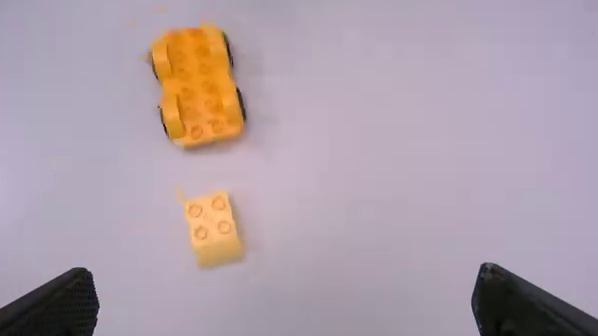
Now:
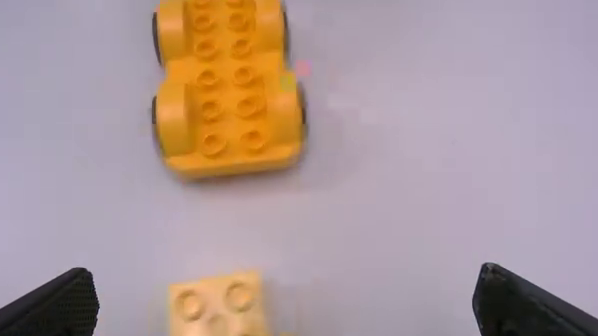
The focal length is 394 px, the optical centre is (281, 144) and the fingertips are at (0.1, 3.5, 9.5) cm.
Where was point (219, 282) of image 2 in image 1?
[208, 198]
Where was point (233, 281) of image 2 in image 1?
[215, 197]
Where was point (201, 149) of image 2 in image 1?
[189, 134]
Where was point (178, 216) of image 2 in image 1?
[183, 169]
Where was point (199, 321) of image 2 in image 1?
[200, 216]
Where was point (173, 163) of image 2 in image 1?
[175, 142]
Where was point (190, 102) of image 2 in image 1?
[180, 107]
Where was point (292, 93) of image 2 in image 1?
[235, 94]
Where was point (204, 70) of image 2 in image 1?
[183, 86]
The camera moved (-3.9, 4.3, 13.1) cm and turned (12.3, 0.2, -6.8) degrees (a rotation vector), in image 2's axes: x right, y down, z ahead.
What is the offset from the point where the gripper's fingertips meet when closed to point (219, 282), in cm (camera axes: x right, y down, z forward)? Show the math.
In image 1: (208, 198)
Lens distortion: small, but the parallax is too slight for a reliable depth
Depth ≈ 13.3 cm
Right of the camera = (x - centre x) × depth / focal length = (219 - 281) × 13.3 / 394 = -2.1 cm
Down from the camera = (y - centre y) × depth / focal length = (282 - 144) × 13.3 / 394 = 4.7 cm
From the fingertips = (right, down, depth) - fingertips = (-2.1, 4.7, 13.3) - (0.1, 3.5, 9.5) = (-2.2, 1.2, 3.8) cm
If I closed now, would that point be between the fingertips? no
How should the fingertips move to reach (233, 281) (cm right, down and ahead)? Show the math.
In image 1: (215, 197)
Lens distortion: small
Without the rotation = (215, 197) rotated by (-12.3, -0.2, 6.8) degrees = (199, 278)
Parallax in x = 199 - 233 = -34 px
Pixels from centre = 199 - 281 = -82 px
Depth = (focal length × move right - pixels from centre × move ahead) / parallax = (394 × (-3.9) - (-82) × 13.1) / (-34) = (-1536.6 - (-1074.2)) / (-34) = -462.4 / (-34) = 13.6 cm
Right of the camera = (x - centre x) × depth / focal length = (233 - 281) × 13.6 / 394 = -1.7 cm
Down from the camera = (y - centre y) × depth / focal length = (281 - 144) × 13.6 / 394 = 4.7 cm
From the fingertips = (right, down, depth) - fingertips = (-1.7, 4.7, 13.6) - (0.1, 3.5, 9.5) = (-1.8, 1.2, 4.1) cm
If I closed now, would that point be between the fingertips? no
